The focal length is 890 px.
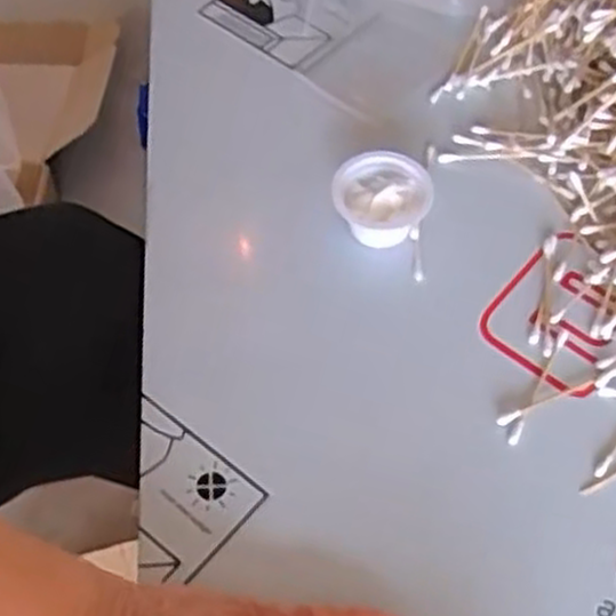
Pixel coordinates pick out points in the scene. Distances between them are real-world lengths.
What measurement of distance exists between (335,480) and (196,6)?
1.169 feet

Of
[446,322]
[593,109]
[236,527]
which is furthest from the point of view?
[593,109]

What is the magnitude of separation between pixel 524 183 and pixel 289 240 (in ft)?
0.462

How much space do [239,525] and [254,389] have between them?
0.239 ft

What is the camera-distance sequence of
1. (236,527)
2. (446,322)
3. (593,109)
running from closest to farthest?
(236,527) → (446,322) → (593,109)

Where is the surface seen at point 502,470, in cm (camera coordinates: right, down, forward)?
(9.3, 7.8, 42.0)

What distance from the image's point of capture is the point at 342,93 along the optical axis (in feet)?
1.826

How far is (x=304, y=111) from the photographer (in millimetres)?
550

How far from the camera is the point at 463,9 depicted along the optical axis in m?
0.585

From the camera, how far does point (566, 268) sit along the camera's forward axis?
481 mm

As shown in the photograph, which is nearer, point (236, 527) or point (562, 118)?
point (236, 527)

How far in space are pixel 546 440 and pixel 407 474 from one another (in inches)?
2.78

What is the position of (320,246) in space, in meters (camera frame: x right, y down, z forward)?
(0.007, -0.035, 0.501)

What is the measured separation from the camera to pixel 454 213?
1.684ft

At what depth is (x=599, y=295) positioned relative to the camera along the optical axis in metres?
0.469

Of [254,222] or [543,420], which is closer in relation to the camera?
[543,420]

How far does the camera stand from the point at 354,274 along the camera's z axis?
1.607ft

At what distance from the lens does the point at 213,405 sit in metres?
0.443

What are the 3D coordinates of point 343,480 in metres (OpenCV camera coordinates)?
(0.017, 0.082, 0.421)

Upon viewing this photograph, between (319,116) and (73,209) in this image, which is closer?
(73,209)

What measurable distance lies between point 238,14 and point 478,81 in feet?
0.557

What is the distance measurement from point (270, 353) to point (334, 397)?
0.142 ft

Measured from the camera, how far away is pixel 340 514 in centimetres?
41.1
